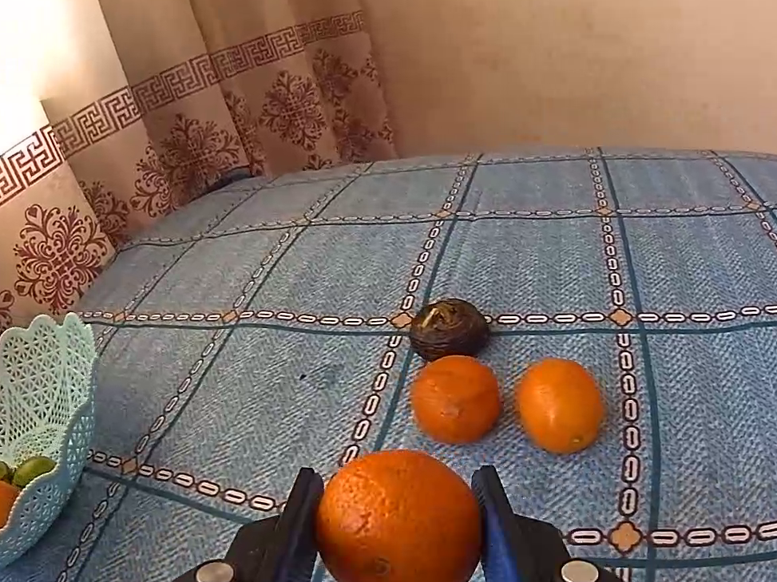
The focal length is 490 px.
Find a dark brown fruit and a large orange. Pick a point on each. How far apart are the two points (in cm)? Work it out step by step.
Dark brown fruit: pixel (449, 328), depth ~ 24.8 cm
Large orange: pixel (398, 532), depth ~ 9.4 cm
Difference across the image ~ 5.6 cm
Depth difference = 24.8 - 9.4 = 15.4 cm
Total distance = sqrt(difference across the image**2 + depth difference**2) = sqrt(5.6**2 + 15.4**2) = 16.4 cm
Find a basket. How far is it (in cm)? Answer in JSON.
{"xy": [26, 401], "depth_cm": 29.5}
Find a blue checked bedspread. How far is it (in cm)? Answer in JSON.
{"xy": [762, 387], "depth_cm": 18.8}
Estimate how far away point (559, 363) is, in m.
0.200
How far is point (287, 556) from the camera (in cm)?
8.2
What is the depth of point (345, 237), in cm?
37.9
